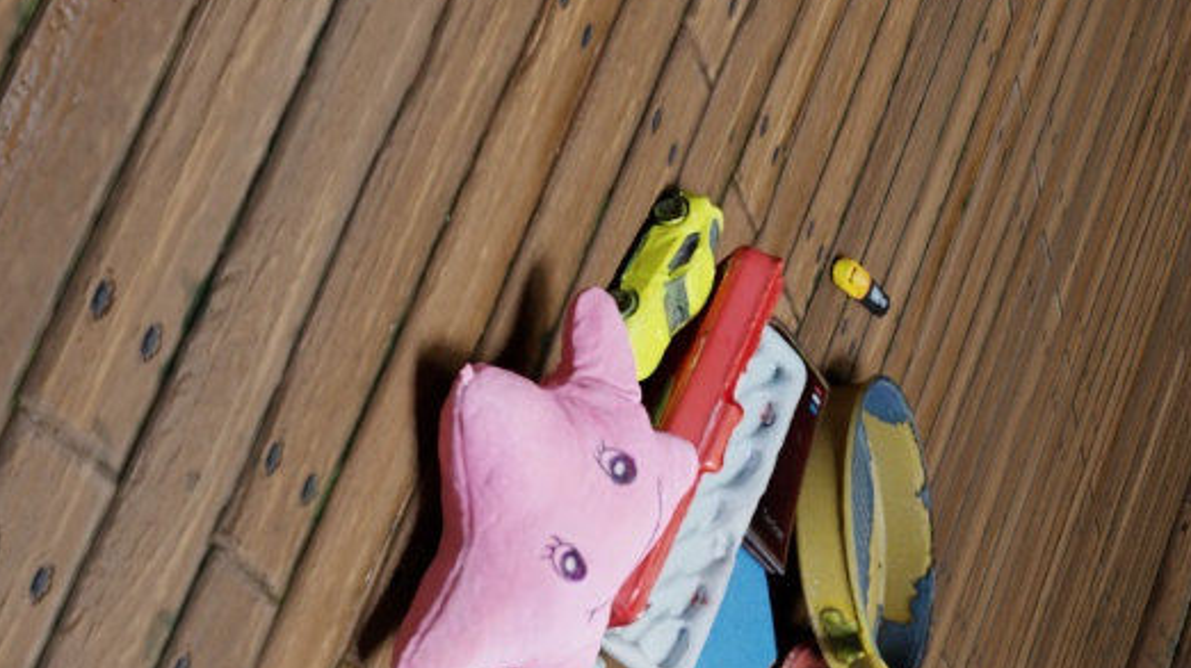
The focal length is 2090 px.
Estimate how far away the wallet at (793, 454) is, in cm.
117.9
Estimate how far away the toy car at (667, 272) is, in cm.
99.8
